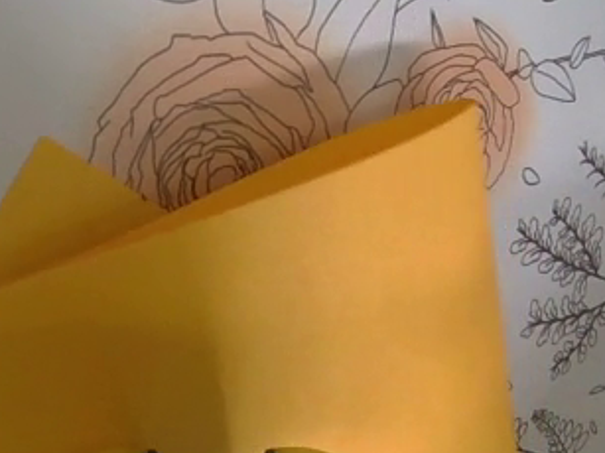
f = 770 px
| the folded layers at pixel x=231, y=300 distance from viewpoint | 9.6 cm |
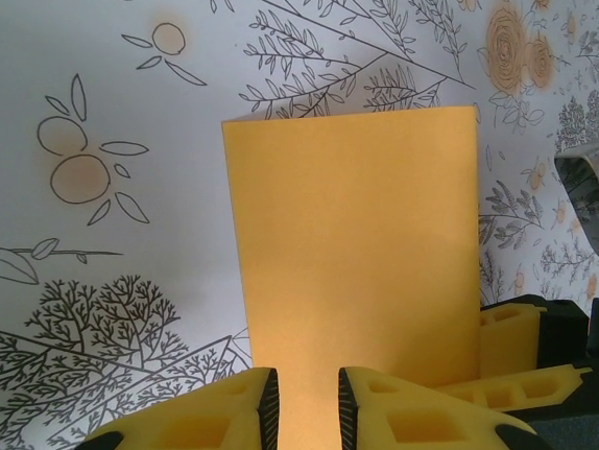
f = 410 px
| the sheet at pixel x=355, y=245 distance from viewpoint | 12.8 cm |
